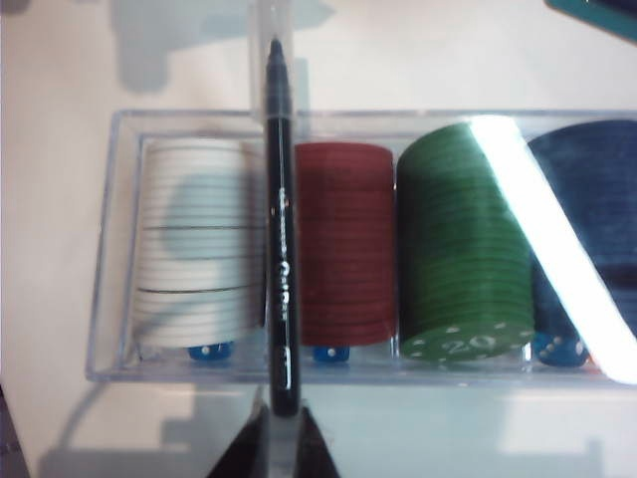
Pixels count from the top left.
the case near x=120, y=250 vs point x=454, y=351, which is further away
the case near x=120, y=250

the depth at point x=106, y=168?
6.7 inches

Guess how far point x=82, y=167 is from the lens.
6.7 inches

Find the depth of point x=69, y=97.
6.9 inches

